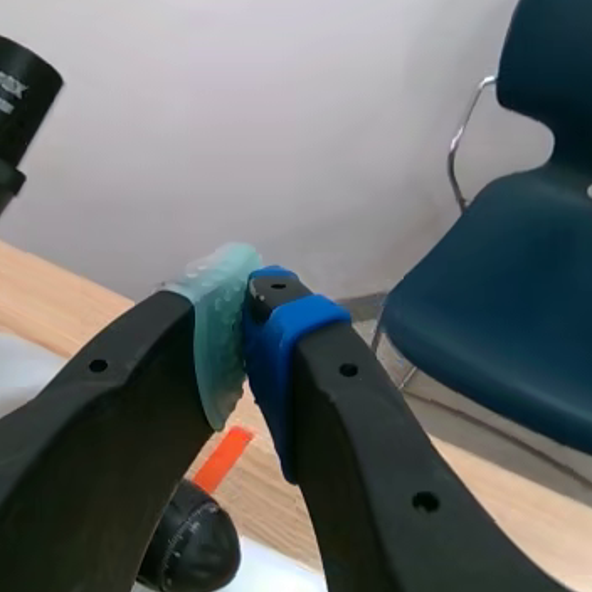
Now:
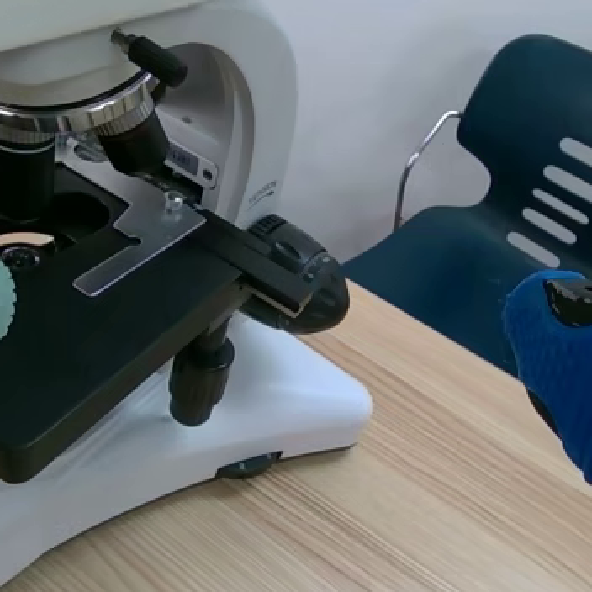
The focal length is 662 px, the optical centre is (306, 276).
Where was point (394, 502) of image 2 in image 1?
out of view
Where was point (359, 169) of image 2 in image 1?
[408, 156]
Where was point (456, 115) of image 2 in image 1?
[492, 80]
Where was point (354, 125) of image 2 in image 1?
[388, 116]
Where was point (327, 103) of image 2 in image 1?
[352, 104]
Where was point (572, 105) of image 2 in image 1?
out of view
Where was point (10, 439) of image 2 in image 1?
out of view
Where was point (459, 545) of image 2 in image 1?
out of view
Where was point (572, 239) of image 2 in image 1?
out of view
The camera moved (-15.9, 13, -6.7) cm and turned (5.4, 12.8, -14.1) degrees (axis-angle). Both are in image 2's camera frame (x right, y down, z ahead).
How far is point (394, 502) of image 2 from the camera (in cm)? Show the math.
Match in image 1: out of view, so can't triangulate
Depth by eye ≈ 41.8 cm
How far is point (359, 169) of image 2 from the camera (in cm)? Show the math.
Match in image 1: (408, 156)
Lens distortion: small
With the camera's turn undone = (408, 156) rotated by (-5.4, -12.8, 14.1) degrees = (278, 230)
Shift in x = 278 − 359 = -81 px
Pixels from centre = 278 − 306 = -28 px
Depth = (focal length × move right − pixels from centre × move ahead) / shift = (662 × (-15.9) − (-28) × (-6.7)) / (-81) = (-10525.8 − 187.6) / (-81) = -10713.4 / (-81) = 132.3 cm
